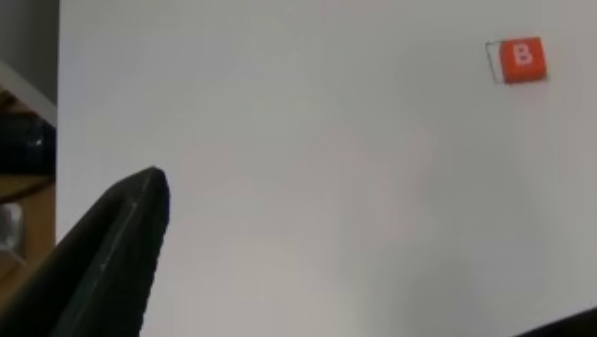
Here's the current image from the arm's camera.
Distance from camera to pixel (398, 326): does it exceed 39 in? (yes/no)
No

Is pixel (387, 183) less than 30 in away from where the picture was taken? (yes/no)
Yes

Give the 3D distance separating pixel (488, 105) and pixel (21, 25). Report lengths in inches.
17.9

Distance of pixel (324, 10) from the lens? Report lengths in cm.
51.2

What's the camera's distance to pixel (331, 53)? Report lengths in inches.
19.5

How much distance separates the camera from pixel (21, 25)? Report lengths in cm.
61.9

